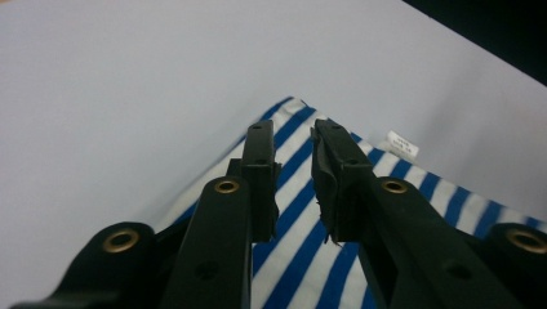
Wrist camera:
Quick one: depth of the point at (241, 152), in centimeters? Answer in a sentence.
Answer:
From where the picture was taken, the point at (241, 152) is about 19.1 centimeters away.
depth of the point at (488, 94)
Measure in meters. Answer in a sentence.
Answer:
Seen from the camera, the point at (488, 94) lies at a depth of 0.287 meters.
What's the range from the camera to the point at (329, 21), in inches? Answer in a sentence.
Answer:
From the lens, the point at (329, 21) is about 11.5 inches away.
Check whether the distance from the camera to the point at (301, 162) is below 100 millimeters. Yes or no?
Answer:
No.
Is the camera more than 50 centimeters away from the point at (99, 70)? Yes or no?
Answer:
No.
